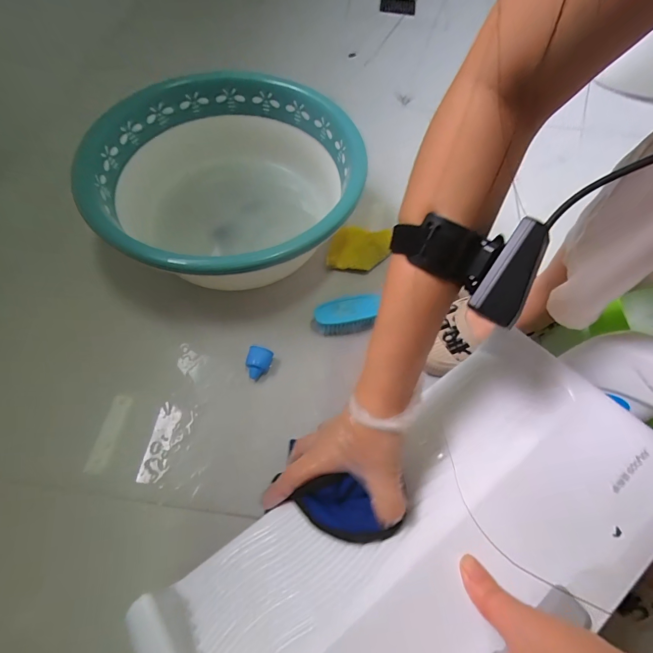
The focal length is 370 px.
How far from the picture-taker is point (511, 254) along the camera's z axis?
23.7 centimetres

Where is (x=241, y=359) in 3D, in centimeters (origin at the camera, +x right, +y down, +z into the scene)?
(-11.5, 4.4, 50.0)

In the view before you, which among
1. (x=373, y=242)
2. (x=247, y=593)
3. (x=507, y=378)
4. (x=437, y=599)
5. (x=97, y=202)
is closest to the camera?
(x=437, y=599)

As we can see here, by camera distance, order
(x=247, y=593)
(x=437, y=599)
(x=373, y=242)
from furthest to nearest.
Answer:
(x=373, y=242) > (x=247, y=593) > (x=437, y=599)

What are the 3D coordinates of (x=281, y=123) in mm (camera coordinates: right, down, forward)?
(-74, -335, 603)

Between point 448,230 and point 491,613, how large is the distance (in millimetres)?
241

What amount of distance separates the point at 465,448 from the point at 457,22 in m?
1.218

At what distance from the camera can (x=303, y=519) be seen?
0.993 feet

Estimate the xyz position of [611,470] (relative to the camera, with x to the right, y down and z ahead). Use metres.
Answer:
(0.222, 0.112, 0.285)

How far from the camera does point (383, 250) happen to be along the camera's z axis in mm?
584

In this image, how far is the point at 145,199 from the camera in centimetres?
54.9

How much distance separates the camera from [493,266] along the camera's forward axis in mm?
242

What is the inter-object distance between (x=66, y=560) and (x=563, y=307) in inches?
23.02

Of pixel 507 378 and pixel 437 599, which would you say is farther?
pixel 507 378

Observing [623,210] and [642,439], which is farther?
[642,439]

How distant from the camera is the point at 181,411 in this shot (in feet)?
1.521

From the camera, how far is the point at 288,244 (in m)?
0.417

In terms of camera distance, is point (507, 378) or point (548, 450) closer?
point (548, 450)

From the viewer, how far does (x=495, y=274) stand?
0.242m

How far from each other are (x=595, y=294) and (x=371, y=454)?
0.205m

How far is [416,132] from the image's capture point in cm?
87.5

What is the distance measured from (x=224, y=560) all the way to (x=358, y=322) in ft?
1.011

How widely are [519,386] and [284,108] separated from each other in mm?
528
